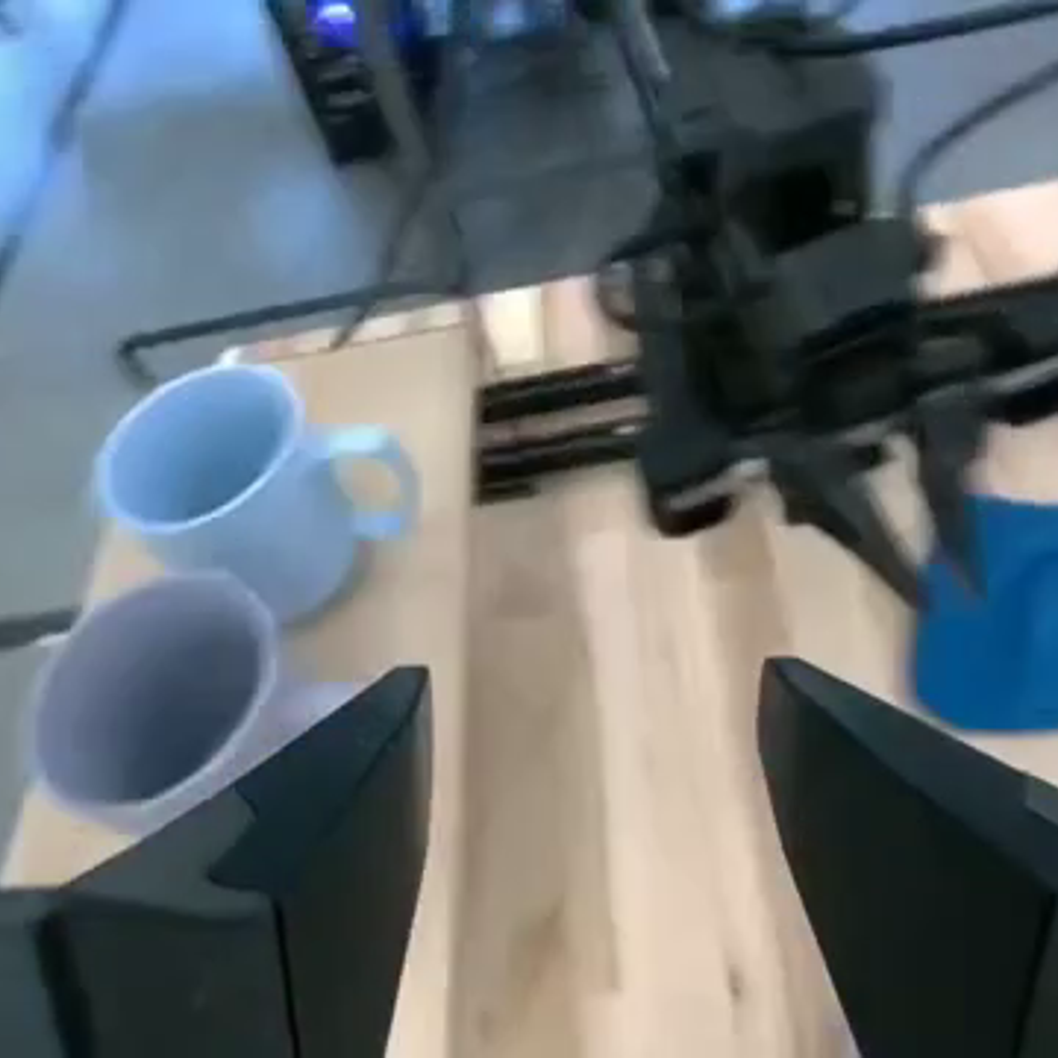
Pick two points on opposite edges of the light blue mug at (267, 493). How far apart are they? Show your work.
True size ≈ 10.6 cm
Opposite edges: (128, 418), (356, 541)
Size in pixels = √((356 − 128)² + (541 − 418)²) = 259 px
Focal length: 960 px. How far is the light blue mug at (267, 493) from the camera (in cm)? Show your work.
Distance from the camera = focal length × true size / size in pixels = 960 × 10.6 / 259 = 39.3 cm
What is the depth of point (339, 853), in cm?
6.8
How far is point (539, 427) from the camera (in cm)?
64.5
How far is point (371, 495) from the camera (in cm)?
46.1
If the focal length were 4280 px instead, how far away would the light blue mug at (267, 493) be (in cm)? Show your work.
Distance from the camera = focal length × true size / size in pixels = 4280 × 10.6 / 259 = 175.2 cm
